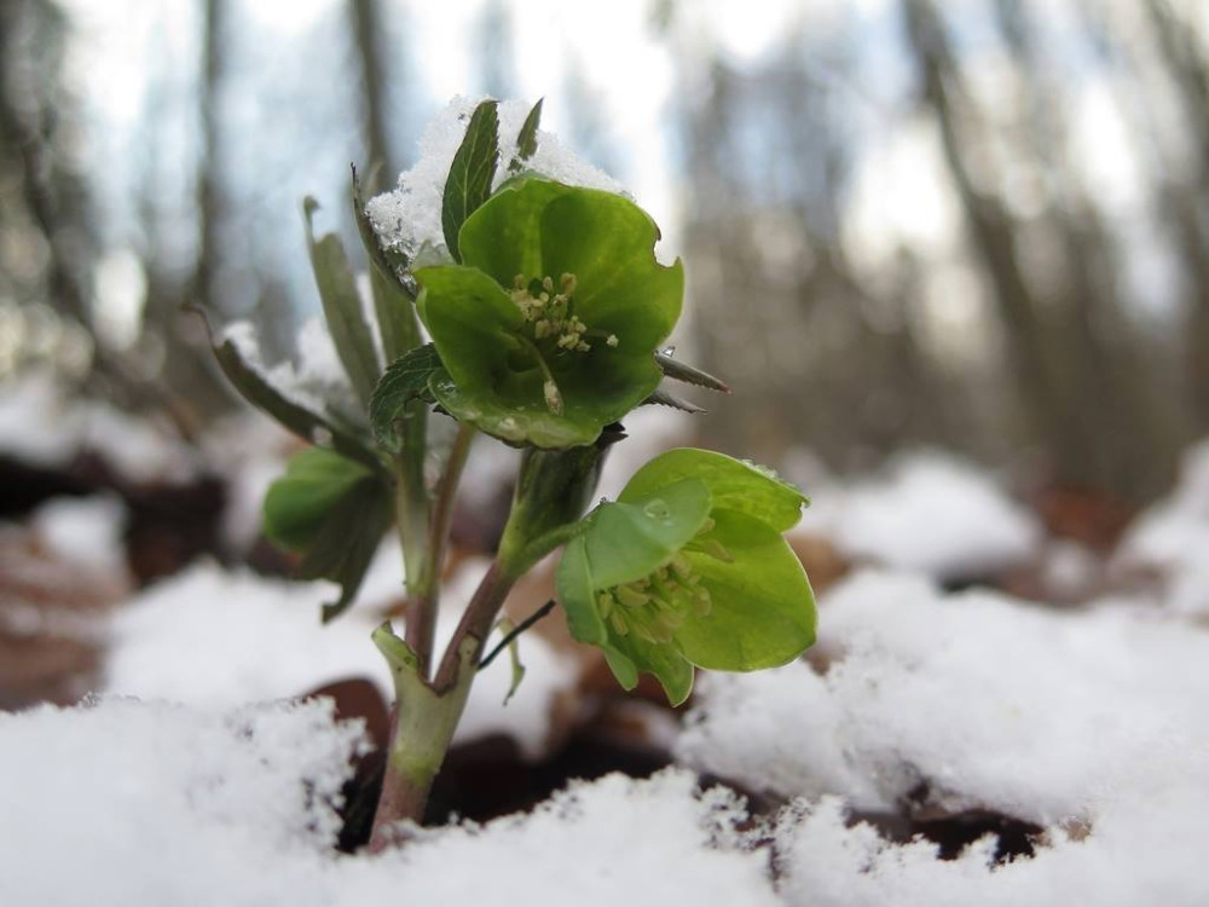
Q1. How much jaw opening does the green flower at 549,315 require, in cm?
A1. 4.4 centimetres

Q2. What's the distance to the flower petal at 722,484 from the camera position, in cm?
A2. 26.2 centimetres

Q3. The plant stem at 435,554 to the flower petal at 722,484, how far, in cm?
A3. 5.5 centimetres

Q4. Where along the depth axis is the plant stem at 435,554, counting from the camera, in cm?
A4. 28.4 centimetres

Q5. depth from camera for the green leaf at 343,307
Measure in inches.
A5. 11.7 inches

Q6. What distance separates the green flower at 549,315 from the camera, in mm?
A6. 268 millimetres

